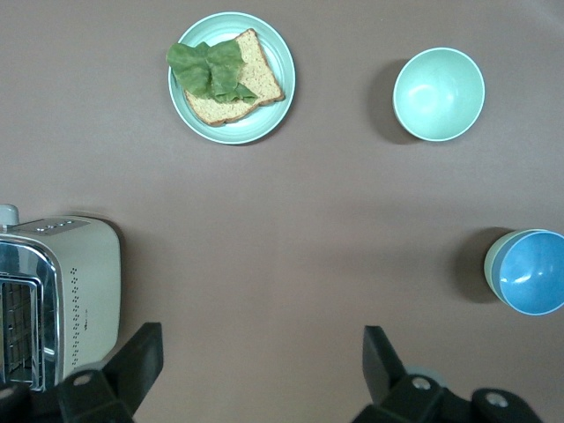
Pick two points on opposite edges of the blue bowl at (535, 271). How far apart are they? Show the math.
Physical size ≈ 13.8 cm
Opposite edges: (523, 230), (523, 314)
Size in the image = 314 - 230 = 84 px
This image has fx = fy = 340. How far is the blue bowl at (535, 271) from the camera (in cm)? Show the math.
Depth = focal length * physical size / size in the image = 340 * 13.8 / 84 = 55.9 cm
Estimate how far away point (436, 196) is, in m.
0.58
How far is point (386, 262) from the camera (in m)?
0.59
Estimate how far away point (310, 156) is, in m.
0.57
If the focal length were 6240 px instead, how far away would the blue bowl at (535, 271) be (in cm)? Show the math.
Depth = focal length * physical size / size in the image = 6240 * 13.8 / 84 = 1025.1 cm
